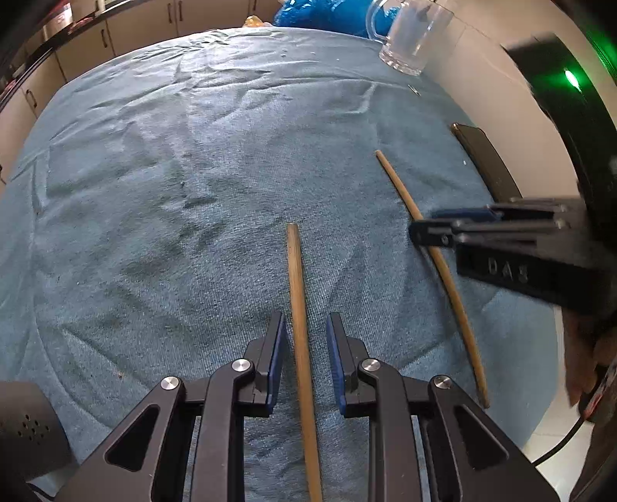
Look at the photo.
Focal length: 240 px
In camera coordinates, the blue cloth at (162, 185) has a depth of 138 mm.
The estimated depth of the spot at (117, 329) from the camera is 104 mm.
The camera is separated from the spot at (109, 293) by 109 mm.
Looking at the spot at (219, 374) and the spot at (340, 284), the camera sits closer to the spot at (219, 374).
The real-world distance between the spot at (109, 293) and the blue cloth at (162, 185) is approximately 82 mm.
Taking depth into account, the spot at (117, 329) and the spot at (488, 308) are 280 mm apart.
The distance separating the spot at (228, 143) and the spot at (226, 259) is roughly 93 mm.
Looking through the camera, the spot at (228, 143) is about 159 mm away.
